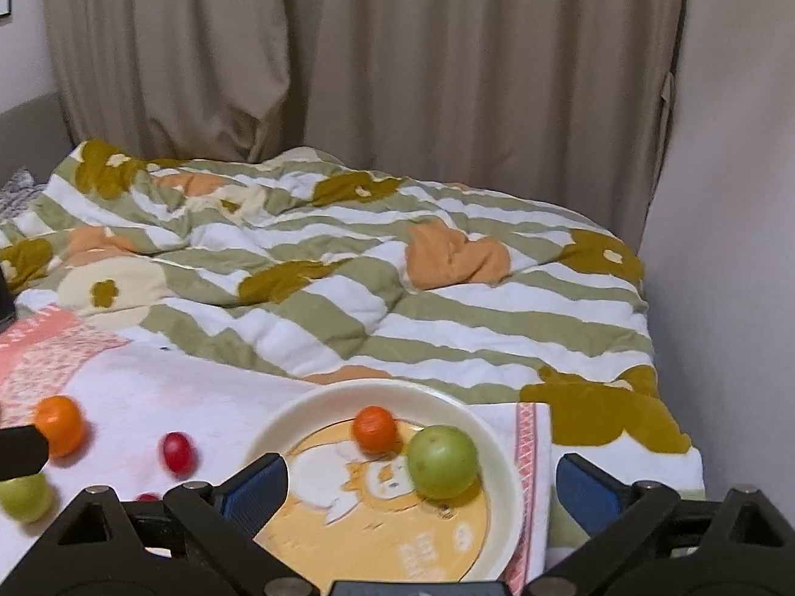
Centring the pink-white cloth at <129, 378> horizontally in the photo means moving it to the right.
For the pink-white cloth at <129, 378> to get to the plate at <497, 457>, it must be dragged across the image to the right.
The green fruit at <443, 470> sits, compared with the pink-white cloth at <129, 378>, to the right in the photo.
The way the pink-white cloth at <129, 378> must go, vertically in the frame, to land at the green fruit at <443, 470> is down.
